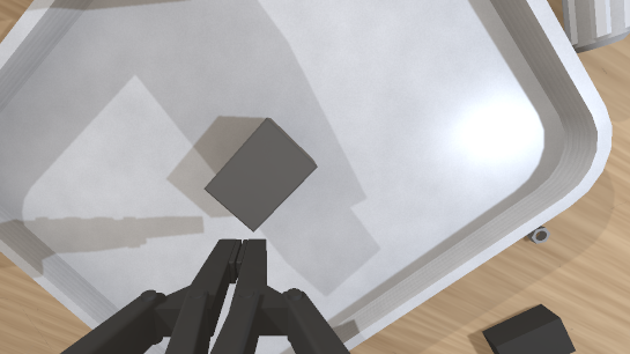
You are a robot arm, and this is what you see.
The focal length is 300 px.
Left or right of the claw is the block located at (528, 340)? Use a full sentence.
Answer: With respect to the fingers, the block located at (528, 340) is located on the right.
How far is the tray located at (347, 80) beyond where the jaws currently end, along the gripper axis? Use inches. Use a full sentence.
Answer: The forward distance from the fingertips along the approach axis to the tray located at (347, 80) is 1.7 in.
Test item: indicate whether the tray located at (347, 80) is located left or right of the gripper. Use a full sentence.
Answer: Relative to my fingers, the tray located at (347, 80) is on my right.
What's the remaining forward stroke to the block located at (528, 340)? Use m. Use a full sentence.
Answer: The forward distance from the fingertips along the approach axis to the block located at (528, 340) is 0.027 m.
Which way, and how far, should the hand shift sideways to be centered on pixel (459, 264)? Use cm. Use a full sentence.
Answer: The side offset from the fingertips to pixel (459, 264) works out to 12.2 cm to the right.
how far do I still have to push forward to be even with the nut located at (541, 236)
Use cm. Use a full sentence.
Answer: In the pointing direction, the distance still to close between the jaws and the nut located at (541, 236) is 4.0 cm.
